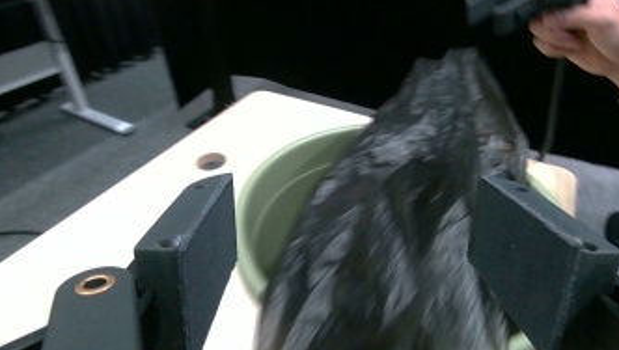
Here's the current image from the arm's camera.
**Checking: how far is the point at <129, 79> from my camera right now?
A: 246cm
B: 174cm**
A

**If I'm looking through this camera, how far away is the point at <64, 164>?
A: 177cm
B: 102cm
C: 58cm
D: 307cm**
A

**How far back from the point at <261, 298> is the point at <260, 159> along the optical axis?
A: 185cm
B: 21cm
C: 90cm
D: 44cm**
D

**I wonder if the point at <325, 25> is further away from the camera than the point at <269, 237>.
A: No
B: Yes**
B

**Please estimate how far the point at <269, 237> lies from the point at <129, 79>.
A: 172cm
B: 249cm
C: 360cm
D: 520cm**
B

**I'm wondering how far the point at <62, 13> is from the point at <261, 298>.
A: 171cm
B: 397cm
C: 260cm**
C

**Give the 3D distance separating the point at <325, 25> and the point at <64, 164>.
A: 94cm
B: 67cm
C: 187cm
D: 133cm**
D

